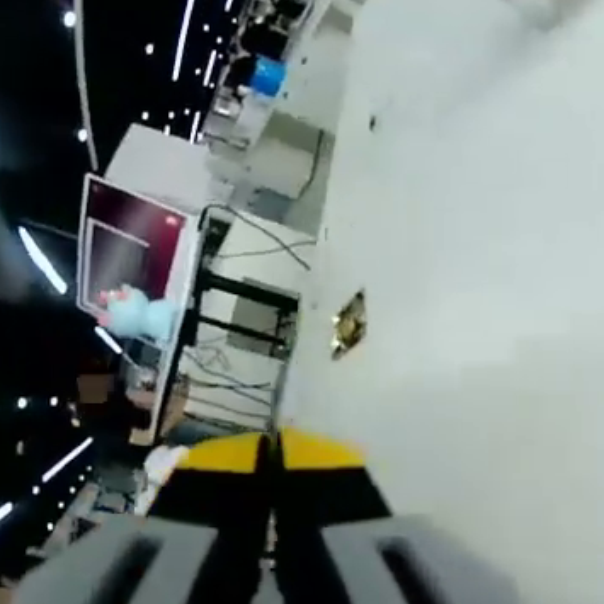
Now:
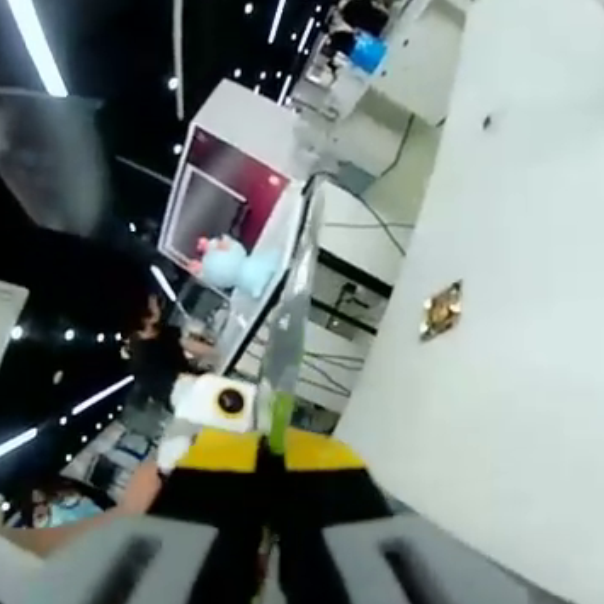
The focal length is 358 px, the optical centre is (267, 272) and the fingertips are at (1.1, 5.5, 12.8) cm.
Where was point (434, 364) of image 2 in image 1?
[348, 381]
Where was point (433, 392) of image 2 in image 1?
[350, 409]
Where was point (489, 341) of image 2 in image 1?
[398, 345]
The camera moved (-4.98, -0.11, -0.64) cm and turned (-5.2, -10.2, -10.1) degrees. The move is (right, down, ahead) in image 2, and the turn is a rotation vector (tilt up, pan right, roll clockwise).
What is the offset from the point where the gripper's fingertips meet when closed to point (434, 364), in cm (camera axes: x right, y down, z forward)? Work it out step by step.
Same point in image 1: (348, 381)
Lens distortion: too large to triangulate
Estimated depth ≈ 32.9 cm
Right of the camera ≈ 17.1 cm
Down from the camera ≈ 9.5 cm
Offset = (right, down, depth) − fingertips = (17.1, 9.5, 32.9) − (1.1, 5.5, 12.8) = (16.0, 4.0, 20.1) cm
Between the fingers? no
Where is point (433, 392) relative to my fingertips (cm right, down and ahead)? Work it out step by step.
Same point in image 1: (350, 409)
Lens distortion: too large to triangulate
Estimated depth ≈ 30.8 cm
Right of the camera ≈ 16.2 cm
Down from the camera ≈ 11.7 cm
Offset = (right, down, depth) − fingertips = (16.2, 11.7, 30.8) − (1.1, 5.5, 12.8) = (15.1, 6.2, 18.0) cm
Between the fingers? no
